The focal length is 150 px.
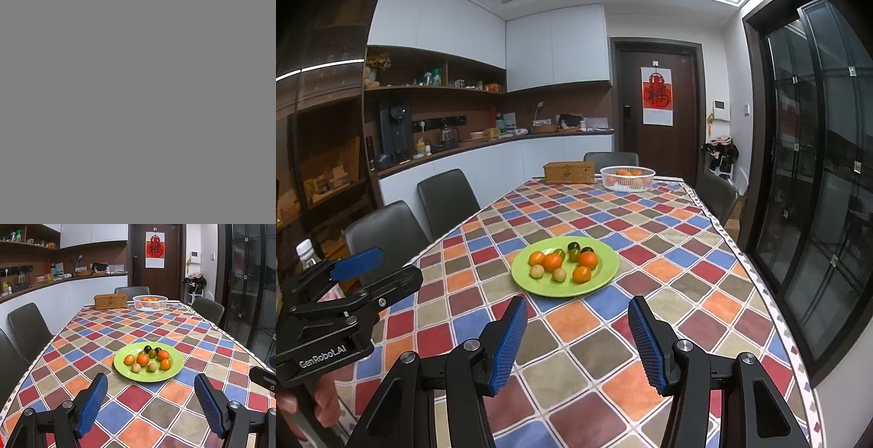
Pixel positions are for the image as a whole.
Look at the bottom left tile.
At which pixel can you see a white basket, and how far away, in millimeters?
(149, 303), 1007 millimeters

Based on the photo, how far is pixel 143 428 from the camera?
10.38 inches

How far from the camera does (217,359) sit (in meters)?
0.472

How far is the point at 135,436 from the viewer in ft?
0.805

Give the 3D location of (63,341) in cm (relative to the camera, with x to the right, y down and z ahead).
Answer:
(-34.4, 2.8, 62.8)

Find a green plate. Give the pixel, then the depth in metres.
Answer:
[171,369], 0.419 metres

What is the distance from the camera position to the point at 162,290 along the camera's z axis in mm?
2574

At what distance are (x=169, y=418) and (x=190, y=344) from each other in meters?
0.361

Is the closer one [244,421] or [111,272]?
[244,421]

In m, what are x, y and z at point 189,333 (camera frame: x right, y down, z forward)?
(0.244, -0.014, 0.684)

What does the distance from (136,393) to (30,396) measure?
1.038 feet

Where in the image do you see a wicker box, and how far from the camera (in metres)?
(111,302), 1.095 metres

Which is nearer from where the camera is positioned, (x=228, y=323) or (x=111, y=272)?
(x=228, y=323)

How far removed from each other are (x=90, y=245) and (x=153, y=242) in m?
1.076

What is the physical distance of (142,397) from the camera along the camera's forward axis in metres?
0.342

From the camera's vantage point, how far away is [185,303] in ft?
7.981

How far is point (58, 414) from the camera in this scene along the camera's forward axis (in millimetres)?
71

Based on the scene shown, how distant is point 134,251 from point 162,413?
252.8 centimetres

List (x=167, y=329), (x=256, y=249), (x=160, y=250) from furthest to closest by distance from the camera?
(x=160, y=250)
(x=256, y=249)
(x=167, y=329)

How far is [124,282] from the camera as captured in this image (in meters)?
2.039
